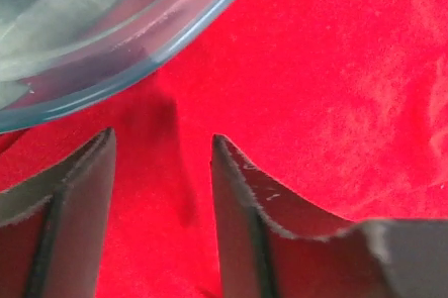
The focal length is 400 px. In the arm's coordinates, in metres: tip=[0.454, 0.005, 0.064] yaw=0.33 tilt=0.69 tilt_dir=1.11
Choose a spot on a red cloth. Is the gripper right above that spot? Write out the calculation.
Red cloth: at (338, 72)
Going straight down, the gripper lands at: (115, 95)
Offset right in the image ≈ 0.150 m
Offset up in the image ≈ -0.013 m, after correcting for the viewing angle (in raw pixels, the point is above the landing spot)
Image right, in the arm's axes = (cos(yaw), sin(yaw)) = (cos(0.33), sin(0.33)) = (0.946, 0.324)
Image up, in the arm's axes = (-sin(yaw), cos(yaw)) = (-0.324, 0.946)
Move = offset right × image right + offset up × image up = 0.150 × (0.946, 0.324) + (-0.013) × (-0.324, 0.946) = (0.146, 0.036) m
Goal = tip + move = (0.454, 0.005) + (0.146, 0.036) = (0.600, 0.041) m
Length of the move = √(0.146² + 0.036²) = 0.150 m
Lined up (within 0.02 m)? 0.150 ≥ 0.02, so no
